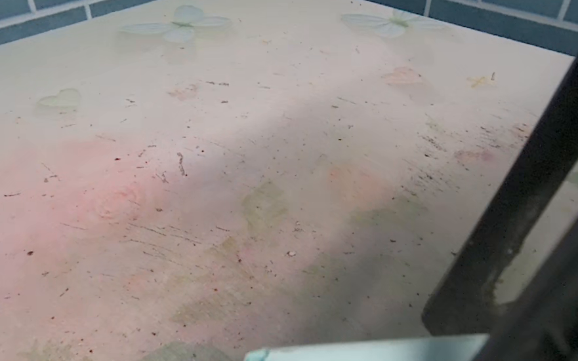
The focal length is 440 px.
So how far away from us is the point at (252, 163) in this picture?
approx. 31.8 cm
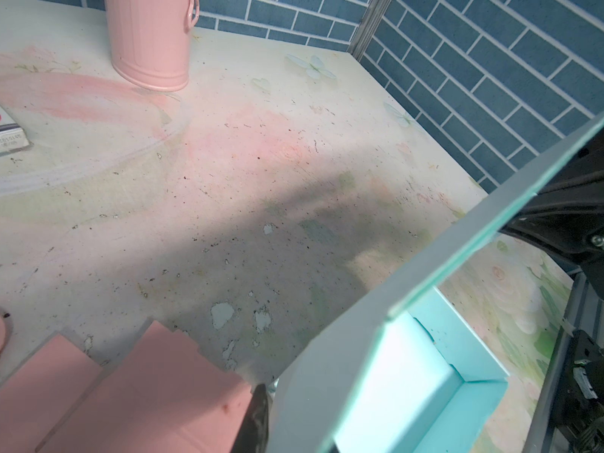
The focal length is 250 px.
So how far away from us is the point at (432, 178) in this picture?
approx. 52.6 cm
